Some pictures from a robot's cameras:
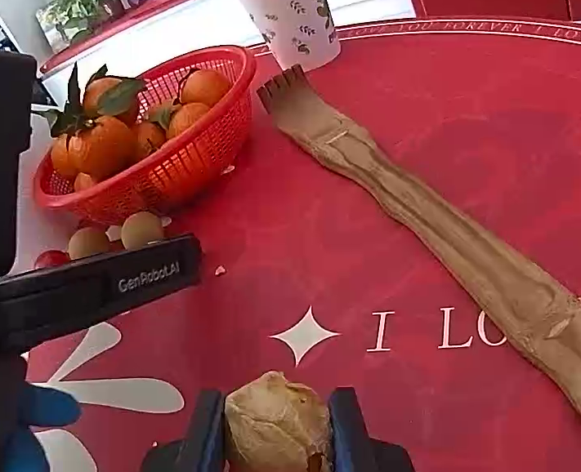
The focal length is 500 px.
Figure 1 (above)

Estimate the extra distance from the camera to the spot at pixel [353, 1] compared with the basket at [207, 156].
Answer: 120.2cm.
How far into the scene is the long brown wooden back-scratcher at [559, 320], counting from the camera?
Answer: 14.9cm.
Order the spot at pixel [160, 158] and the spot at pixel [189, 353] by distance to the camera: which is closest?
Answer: The spot at pixel [189, 353].
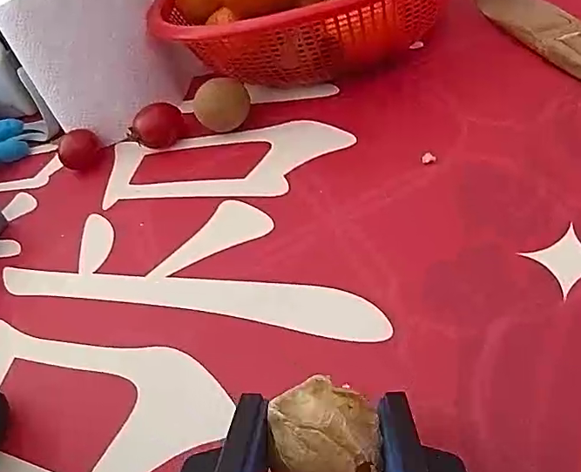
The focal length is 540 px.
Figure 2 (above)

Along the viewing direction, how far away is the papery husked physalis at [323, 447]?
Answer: 9.8cm.
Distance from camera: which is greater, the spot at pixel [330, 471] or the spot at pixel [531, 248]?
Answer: The spot at pixel [531, 248].
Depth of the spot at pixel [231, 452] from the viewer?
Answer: 9.2cm.
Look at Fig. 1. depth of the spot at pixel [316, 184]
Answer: 26.7cm.
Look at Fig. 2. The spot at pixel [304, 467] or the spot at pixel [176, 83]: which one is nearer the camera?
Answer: The spot at pixel [304, 467].
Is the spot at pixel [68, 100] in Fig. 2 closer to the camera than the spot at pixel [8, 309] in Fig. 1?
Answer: Nope.
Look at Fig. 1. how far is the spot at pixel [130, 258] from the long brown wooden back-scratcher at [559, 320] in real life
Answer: 14.3cm.
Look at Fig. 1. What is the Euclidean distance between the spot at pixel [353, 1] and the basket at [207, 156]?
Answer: 141.7cm.
